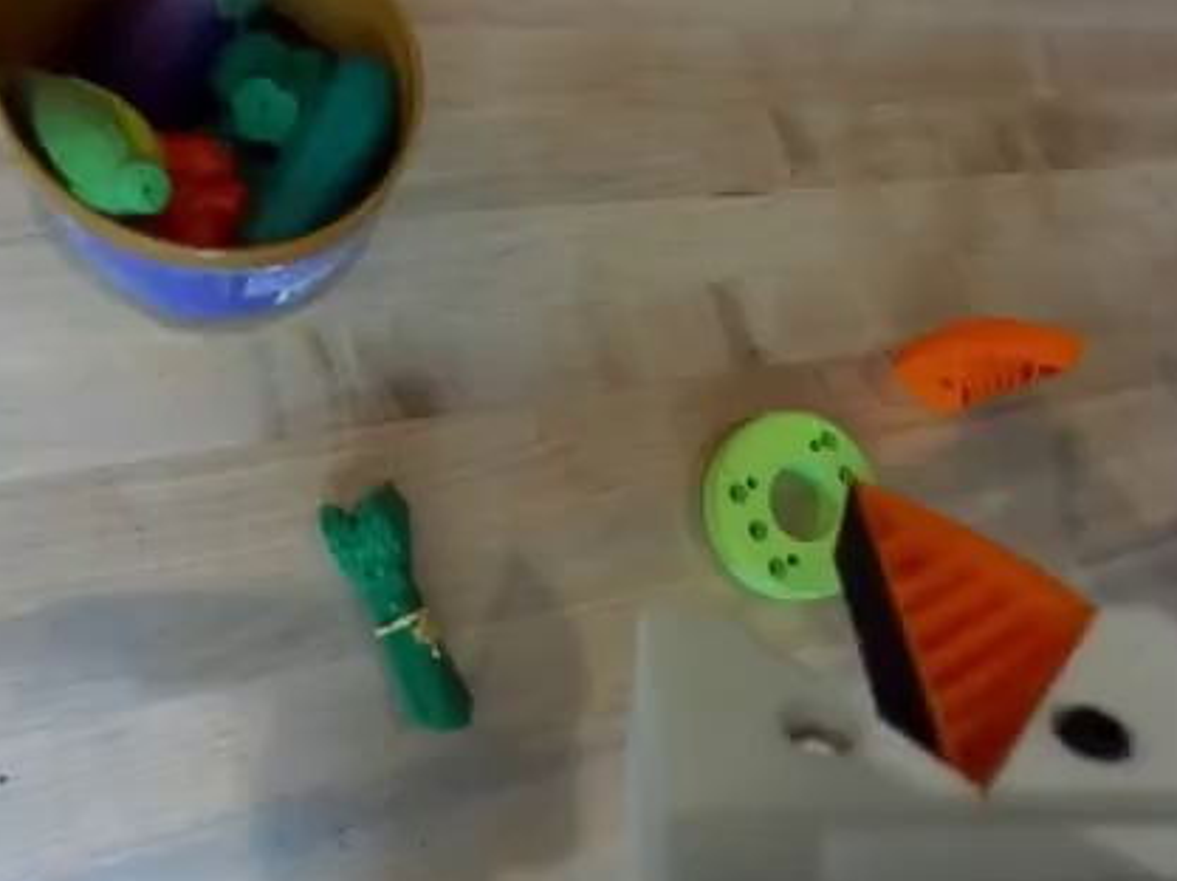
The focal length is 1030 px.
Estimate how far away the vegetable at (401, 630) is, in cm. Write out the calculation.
Actual span ≈ 9.7 cm
Endpoints: (356, 495), (435, 731)
Span in the image = sqrt((435 - 356)^2 + (731 - 495)^2) = 249 px
Depth = focal length * actual span / span in the image = 1030 * 9.7 / 249 = 40.1 cm
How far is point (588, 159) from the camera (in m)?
0.50
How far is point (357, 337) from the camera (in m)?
0.44
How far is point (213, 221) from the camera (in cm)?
35.8
